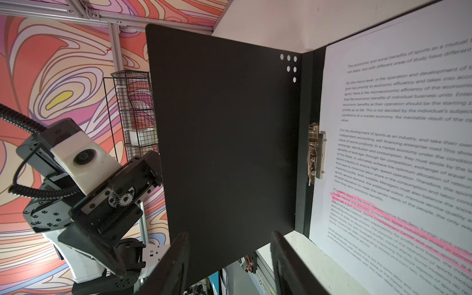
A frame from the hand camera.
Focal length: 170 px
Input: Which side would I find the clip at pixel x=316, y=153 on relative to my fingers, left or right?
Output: right
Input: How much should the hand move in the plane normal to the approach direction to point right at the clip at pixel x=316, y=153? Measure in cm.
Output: right: 14.8cm / down: 4.6cm
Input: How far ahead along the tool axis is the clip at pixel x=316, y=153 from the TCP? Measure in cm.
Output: approx. 17.6cm
